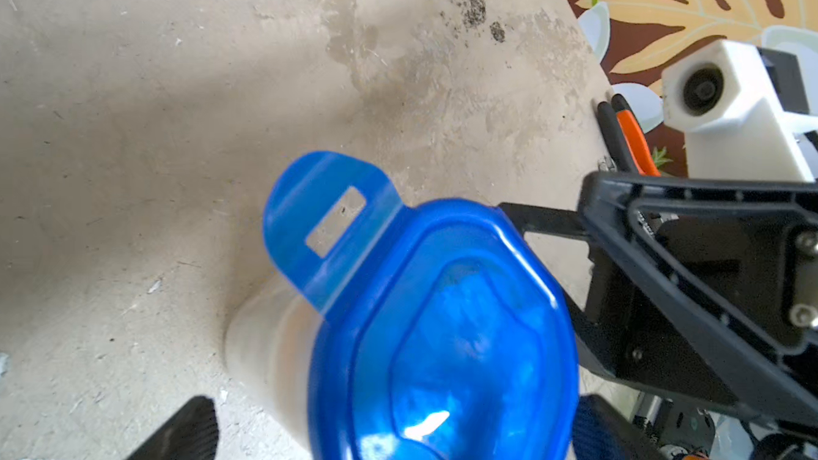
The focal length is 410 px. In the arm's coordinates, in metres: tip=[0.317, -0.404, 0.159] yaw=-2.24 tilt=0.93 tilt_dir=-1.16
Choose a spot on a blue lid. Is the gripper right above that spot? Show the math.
Blue lid: at (443, 363)
Spot straight below the gripper: (402, 420)
Offset right in the image ≈ 0.009 m
Offset up in the image ≈ 0.011 m
Image right, in the arm's axes = (cos(yaw), sin(yaw)) = (cos(-2.24), sin(-2.24)) = (-0.620, -0.784)
Image up, in the arm's axes = (-sin(yaw), cos(yaw)) = (0.784, -0.620)
Move = offset right × image right + offset up × image up = 0.009 × (-0.620, -0.784) + 0.011 × (0.784, -0.620) = (0.003, -0.014) m
Goal = tip + move = (0.317, -0.404) + (0.003, -0.014) = (0.320, -0.418) m
Distance to move = √(0.003² + (-0.014)²) = 0.014 m
Lined up (within 0.02 m)? 0.014 < 0.02, so yes
